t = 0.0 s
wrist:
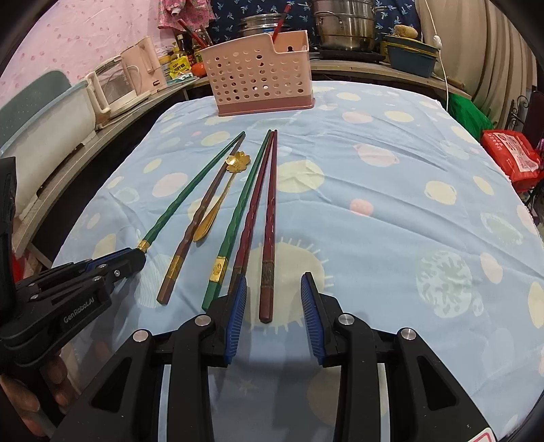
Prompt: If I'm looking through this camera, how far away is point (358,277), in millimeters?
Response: 122 millimetres.

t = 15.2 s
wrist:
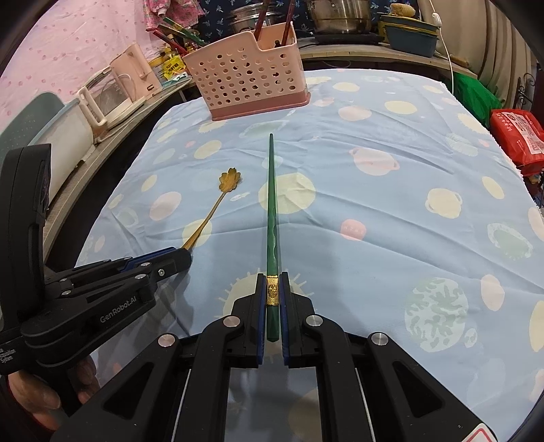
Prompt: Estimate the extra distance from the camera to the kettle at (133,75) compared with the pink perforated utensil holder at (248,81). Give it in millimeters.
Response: 194 millimetres.

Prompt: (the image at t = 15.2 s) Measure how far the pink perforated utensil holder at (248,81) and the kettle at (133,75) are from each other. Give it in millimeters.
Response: 584 millimetres.

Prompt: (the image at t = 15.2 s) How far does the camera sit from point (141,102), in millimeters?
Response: 498 millimetres.

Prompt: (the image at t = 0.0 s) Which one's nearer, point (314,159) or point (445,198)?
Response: Point (445,198).

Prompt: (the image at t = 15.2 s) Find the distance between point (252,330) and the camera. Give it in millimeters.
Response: 74 millimetres.

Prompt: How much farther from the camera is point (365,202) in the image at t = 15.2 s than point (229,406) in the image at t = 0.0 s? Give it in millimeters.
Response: 76 millimetres.

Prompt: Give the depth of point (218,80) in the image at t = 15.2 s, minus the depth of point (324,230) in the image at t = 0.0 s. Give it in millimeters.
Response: 127 millimetres.

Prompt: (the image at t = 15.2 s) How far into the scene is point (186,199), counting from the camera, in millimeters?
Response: 225 millimetres.

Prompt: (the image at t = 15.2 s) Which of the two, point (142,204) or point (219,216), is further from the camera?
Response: Point (142,204).

